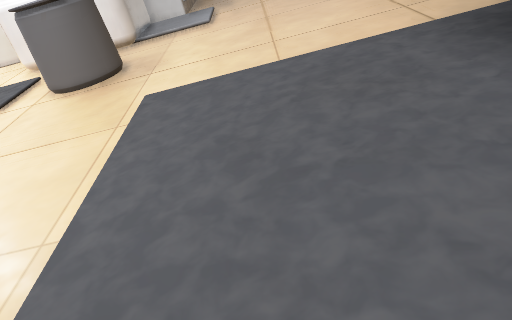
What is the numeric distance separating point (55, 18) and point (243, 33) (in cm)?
67.7

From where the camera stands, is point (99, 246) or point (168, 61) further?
point (168, 61)

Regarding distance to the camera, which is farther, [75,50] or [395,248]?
[75,50]

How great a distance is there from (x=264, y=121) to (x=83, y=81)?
96.3cm

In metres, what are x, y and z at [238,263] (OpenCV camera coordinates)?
(-0.020, 0.119, 0.462)

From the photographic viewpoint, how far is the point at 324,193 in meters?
0.535

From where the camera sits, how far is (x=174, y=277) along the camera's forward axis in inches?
18.45

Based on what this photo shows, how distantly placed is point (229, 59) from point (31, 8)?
69.8 centimetres

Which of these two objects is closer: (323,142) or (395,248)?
(395,248)

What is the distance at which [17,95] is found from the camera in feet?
5.310

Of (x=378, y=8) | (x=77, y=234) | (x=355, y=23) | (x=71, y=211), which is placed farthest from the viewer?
(x=378, y=8)

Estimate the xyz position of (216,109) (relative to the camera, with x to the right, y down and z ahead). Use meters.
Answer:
(-0.089, -0.114, 0.901)

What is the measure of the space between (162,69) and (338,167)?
101.9 centimetres

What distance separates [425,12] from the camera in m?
1.214

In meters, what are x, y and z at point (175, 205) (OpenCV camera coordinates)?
(-0.121, 0.068, 0.602)

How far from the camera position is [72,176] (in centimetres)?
83.4

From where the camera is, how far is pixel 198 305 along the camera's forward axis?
0.423 m

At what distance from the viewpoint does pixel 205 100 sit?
0.971 metres

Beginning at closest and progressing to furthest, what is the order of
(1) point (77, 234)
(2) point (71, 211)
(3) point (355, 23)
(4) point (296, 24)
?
(1) point (77, 234) < (2) point (71, 211) < (3) point (355, 23) < (4) point (296, 24)

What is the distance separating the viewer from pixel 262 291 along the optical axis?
41.8cm

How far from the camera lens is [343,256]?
0.431 m

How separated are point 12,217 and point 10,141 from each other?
50.4 cm

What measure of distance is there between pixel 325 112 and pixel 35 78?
155.4cm
